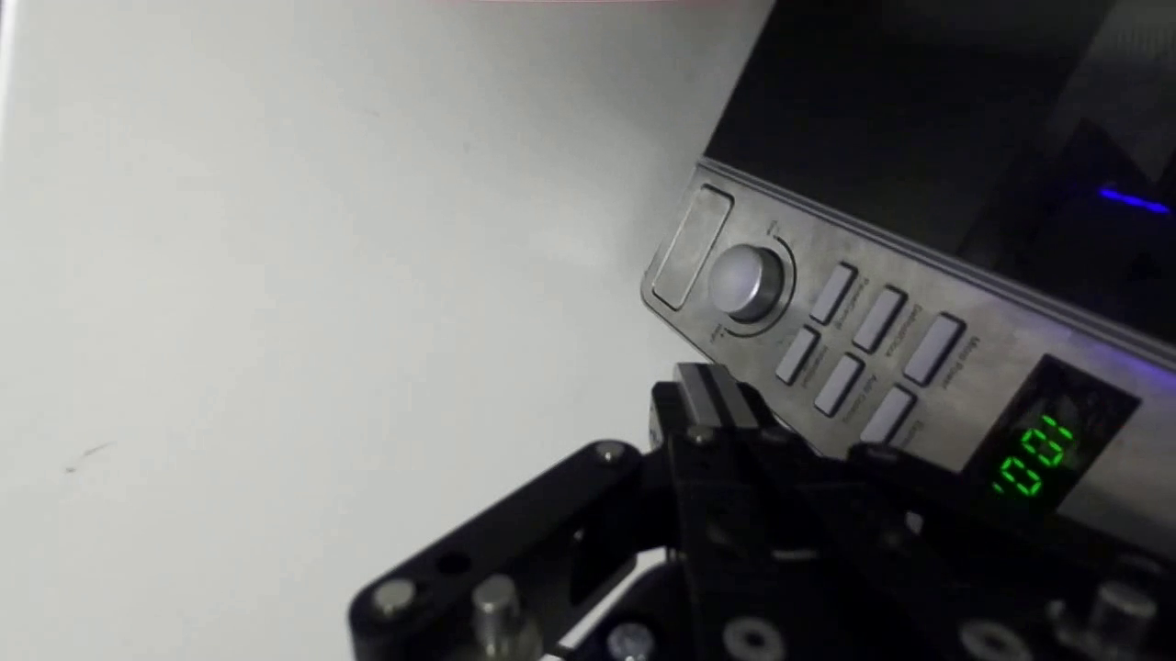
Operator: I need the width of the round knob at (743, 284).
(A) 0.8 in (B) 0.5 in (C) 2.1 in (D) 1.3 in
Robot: (D)
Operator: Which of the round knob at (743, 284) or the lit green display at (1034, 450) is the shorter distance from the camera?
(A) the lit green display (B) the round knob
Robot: (A)
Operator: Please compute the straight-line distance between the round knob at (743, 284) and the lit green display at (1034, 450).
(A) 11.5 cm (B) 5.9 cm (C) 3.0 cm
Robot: (A)
